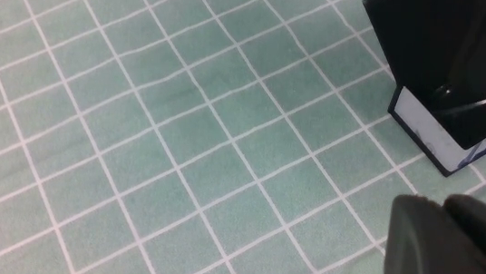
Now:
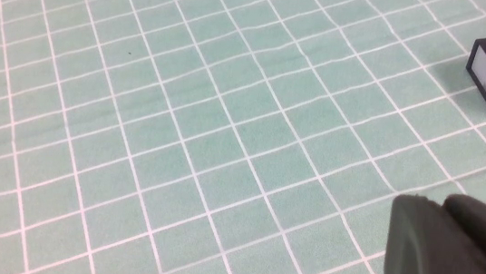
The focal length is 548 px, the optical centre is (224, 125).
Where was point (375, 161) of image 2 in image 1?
[290, 228]
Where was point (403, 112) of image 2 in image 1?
[316, 156]
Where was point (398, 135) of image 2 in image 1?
[313, 189]
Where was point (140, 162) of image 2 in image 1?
[3, 265]
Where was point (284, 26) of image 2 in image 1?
[172, 46]
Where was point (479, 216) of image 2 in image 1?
on the gripper
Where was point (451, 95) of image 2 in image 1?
[369, 127]
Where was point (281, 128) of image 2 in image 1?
[177, 194]
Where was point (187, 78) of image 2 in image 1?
[56, 133]
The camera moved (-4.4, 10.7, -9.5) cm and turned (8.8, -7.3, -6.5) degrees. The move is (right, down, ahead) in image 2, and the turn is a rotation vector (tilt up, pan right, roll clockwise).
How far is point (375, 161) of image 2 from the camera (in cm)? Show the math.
Match in image 1: (290, 228)
Lens distortion: small
With the camera's turn undone = (290, 228) rotated by (-8.8, 7.3, 6.5) degrees = (349, 333)
Parallax in y = 333 - 161 = 172 px
Pixels from centre = 333 - 125 = 208 px
Depth = (focal length × move down - pixels from centre × move ahead) / parallax = (548 × 10.7 - 208 × (-9.5)) / 172 = (5863.6 - (-1976)) / 172 = 7839.6 / 172 = 45.6 cm
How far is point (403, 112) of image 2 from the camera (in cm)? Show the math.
Match in image 1: (316, 156)
Lens distortion: small
With the camera's turn undone = (316, 156) rotated by (-8.8, 7.3, 6.5) degrees = (383, 259)
Parallax in y = 259 - 112 = 147 px
Pixels from centre = 259 - 125 = 134 px
Depth = (focal length × move down - pixels from centre × move ahead) / parallax = (548 × 10.7 - 134 × (-9.5)) / 147 = (5863.6 - (-1273)) / 147 = 7136.6 / 147 = 48.5 cm
